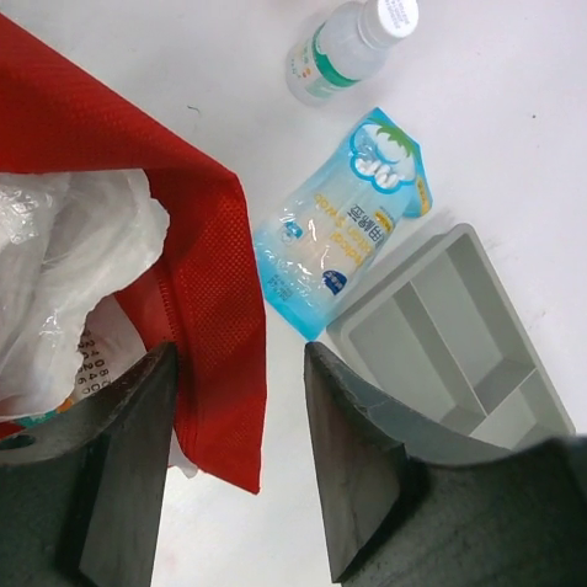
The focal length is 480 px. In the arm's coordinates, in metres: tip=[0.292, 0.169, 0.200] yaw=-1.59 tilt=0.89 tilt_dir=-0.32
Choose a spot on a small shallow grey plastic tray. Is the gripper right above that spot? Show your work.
Small shallow grey plastic tray: pixel (435, 332)
Going straight down, the gripper lands at: (241, 351)
Offset right in the image: about 0.218 m
Offset up in the image: about -0.024 m (measured parallel to the ground, though from here the point appears above the landing spot)
Image right, in the arm's axes = (cos(yaw), sin(yaw)) = (cos(-1.59), sin(-1.59)) = (-0.019, -1.000)
Image up, in the arm's axes = (-sin(yaw), cos(yaw)) = (1.000, -0.019)
Move = offset right * image right + offset up * image up = 0.218 * (-0.019, -1.000) + (-0.024) * (1.000, -0.019) = (-0.028, -0.218) m
Goal = tip + move = (0.292, 0.169) + (-0.028, -0.218) = (0.264, -0.049) m
Length of the move = sqrt((-0.028)^2 + (-0.218)^2) = 0.220 m
Lined up (within 0.02 m)? 0.220 >= 0.02, so no
